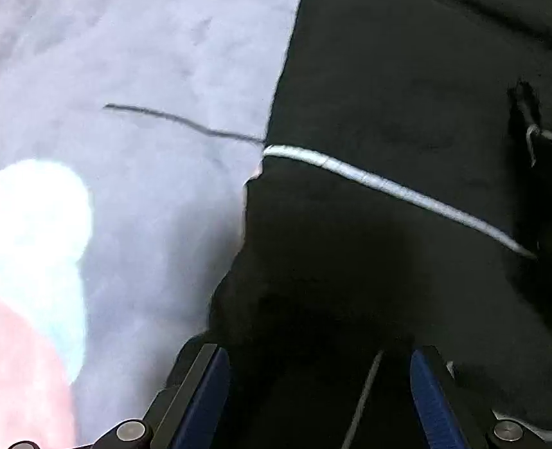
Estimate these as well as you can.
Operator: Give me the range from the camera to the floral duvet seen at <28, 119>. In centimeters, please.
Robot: It's about 20.8 centimeters away.
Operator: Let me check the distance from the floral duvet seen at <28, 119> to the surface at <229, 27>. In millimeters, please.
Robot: Looks like 139 millimeters.
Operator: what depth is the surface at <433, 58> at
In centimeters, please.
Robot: Estimated at 18.6 centimeters.
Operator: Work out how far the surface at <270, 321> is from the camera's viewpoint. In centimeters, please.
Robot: Its depth is about 13.7 centimeters.
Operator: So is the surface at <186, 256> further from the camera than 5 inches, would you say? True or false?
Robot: True.
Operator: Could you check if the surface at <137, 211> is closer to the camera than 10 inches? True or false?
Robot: True.
